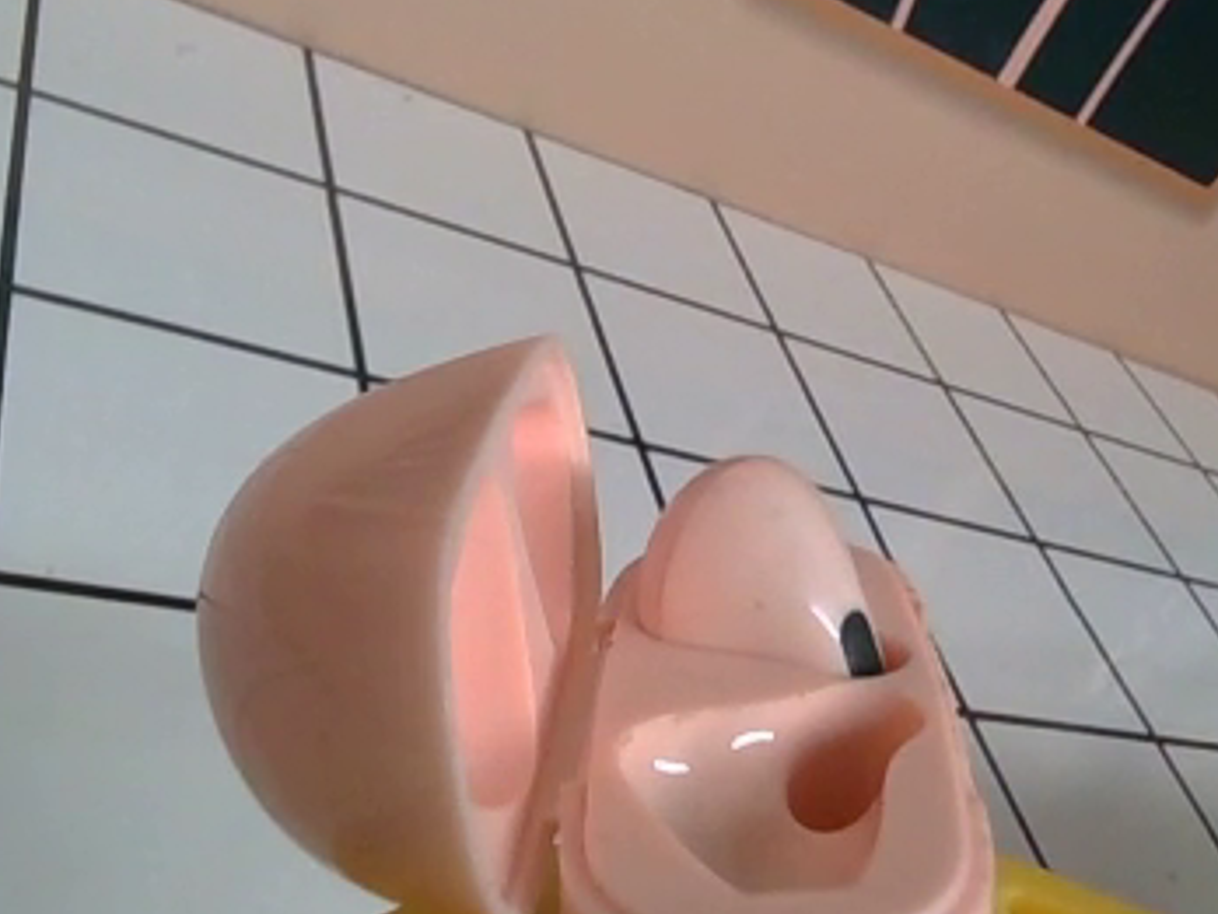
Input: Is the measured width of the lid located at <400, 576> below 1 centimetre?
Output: no
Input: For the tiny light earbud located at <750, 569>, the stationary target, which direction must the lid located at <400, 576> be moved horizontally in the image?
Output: right
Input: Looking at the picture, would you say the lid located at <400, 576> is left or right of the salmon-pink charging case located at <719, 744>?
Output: left
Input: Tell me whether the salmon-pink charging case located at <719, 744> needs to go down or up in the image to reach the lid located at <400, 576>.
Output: up
